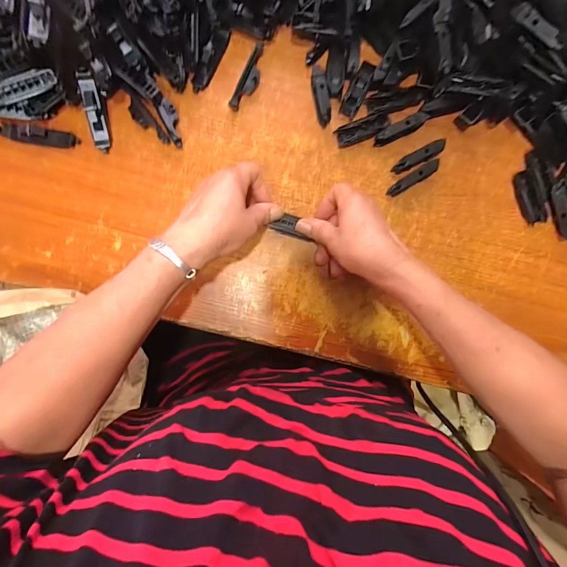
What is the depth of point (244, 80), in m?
0.37
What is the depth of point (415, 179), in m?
0.37
